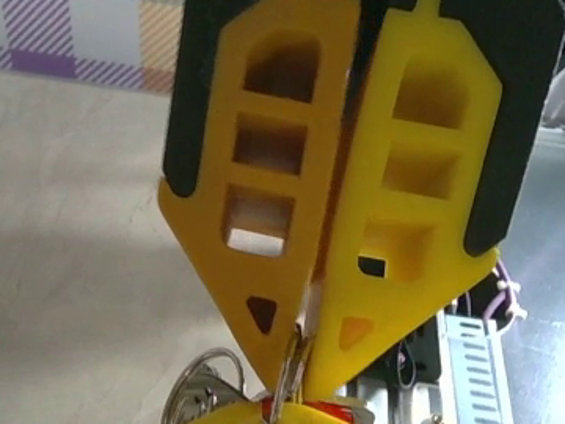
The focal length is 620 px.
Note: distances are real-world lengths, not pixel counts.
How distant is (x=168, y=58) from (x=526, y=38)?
73.0cm

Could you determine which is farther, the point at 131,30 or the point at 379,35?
the point at 131,30

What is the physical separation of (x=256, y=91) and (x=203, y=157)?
14 mm

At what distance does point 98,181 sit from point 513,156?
542mm

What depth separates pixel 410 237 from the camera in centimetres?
9.8

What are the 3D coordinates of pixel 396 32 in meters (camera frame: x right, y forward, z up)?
(0.016, 0.089, 0.026)

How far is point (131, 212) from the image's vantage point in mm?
563

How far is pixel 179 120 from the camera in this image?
0.300 feet

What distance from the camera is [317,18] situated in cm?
8.9

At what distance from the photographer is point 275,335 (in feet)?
0.32

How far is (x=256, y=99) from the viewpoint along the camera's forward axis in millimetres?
90

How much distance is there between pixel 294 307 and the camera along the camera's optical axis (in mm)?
95

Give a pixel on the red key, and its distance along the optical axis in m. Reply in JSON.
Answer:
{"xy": [272, 409], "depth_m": 0.086}

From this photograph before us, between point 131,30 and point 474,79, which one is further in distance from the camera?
point 131,30

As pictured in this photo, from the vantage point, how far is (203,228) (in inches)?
3.67

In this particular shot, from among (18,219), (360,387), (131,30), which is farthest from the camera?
(131,30)

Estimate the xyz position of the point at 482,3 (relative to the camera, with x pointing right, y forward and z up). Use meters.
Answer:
(0.029, 0.089, 0.030)

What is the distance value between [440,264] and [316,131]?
0.091 feet
